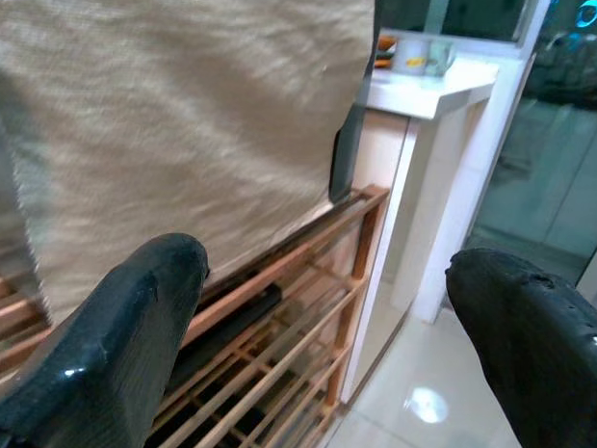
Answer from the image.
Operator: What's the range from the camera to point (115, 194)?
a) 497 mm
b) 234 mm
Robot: b
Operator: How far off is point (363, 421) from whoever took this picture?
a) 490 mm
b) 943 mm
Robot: b
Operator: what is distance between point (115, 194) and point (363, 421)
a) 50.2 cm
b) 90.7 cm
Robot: b
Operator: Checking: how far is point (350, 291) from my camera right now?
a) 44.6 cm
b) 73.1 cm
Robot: b
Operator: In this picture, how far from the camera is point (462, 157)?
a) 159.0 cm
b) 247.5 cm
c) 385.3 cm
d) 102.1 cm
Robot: d
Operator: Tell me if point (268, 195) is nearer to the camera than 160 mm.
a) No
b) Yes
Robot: a
